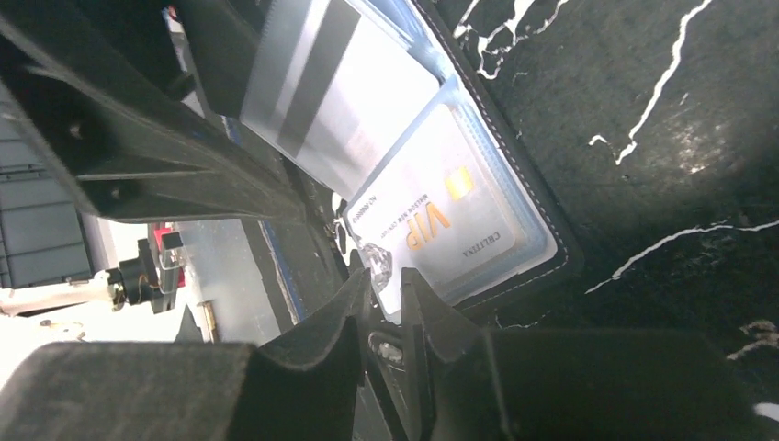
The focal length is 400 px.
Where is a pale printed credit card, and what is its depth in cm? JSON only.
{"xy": [425, 216], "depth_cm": 15.3}
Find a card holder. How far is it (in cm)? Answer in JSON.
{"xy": [368, 105], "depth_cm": 16.0}
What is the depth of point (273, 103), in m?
0.182
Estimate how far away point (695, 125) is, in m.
0.088
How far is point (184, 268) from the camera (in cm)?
77.7
